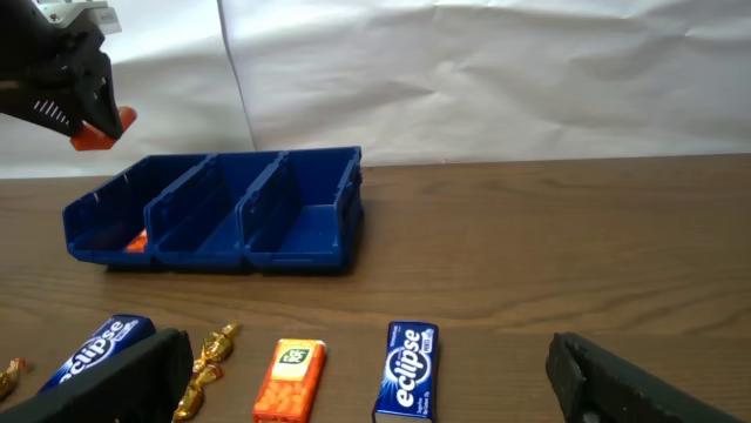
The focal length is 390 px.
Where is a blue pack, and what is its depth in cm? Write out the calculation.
Pixel: (405, 401)
Endpoints: (383, 371), (435, 374)
Apparent size = √((435 - 383)² + (374 - 371)²) = 52 px
Physical size ≈ 3.5 cm
Distance from the camera = focal length × physical size / apparent size = 390 × 3.5 / 52 = 26.2 cm
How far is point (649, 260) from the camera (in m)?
0.373
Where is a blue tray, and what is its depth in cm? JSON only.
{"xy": [212, 216], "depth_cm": 48.5}
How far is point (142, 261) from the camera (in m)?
0.399
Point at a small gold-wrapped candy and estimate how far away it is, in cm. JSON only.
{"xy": [217, 342], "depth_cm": 31.5}
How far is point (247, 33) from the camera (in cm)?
53.9
